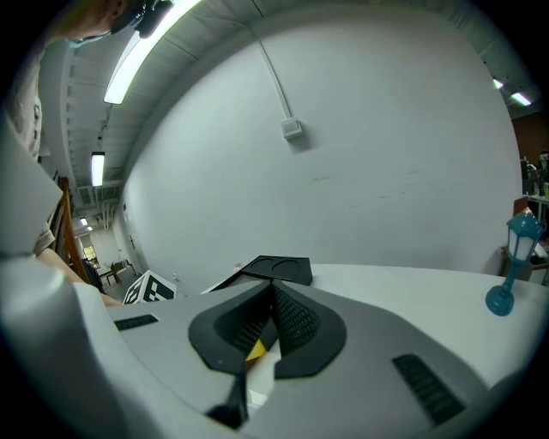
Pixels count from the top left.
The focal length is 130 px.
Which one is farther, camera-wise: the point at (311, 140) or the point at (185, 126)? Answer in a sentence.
The point at (185, 126) is more distant.

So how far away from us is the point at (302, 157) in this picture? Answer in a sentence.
Its depth is about 22.4 inches.

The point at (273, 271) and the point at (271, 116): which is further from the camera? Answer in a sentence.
The point at (271, 116) is further away.

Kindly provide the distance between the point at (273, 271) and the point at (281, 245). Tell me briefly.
About 13.8 inches, straight-line.

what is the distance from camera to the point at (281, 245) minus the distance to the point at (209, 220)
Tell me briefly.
Estimated -6.6 inches.

